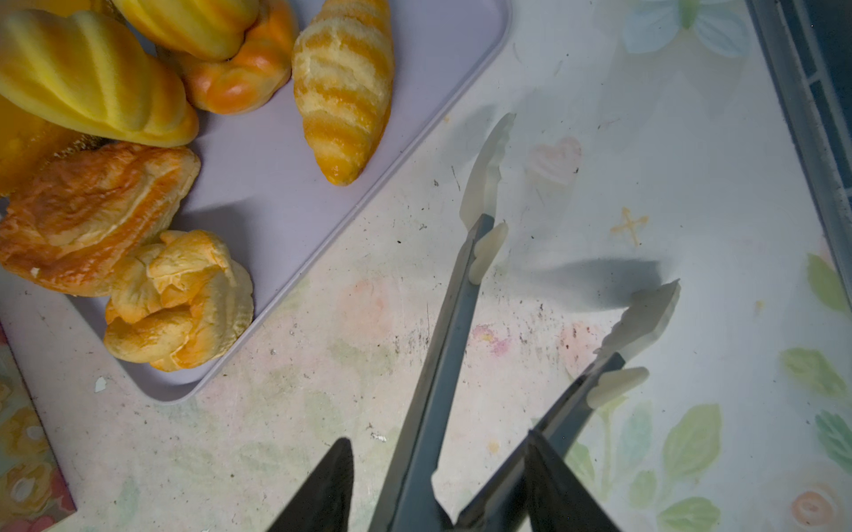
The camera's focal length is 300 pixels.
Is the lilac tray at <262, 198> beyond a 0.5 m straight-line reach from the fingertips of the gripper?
No
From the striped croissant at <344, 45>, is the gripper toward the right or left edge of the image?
right
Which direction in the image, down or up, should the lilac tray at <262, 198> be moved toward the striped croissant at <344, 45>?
up
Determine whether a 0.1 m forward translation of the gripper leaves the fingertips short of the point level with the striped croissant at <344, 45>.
Yes
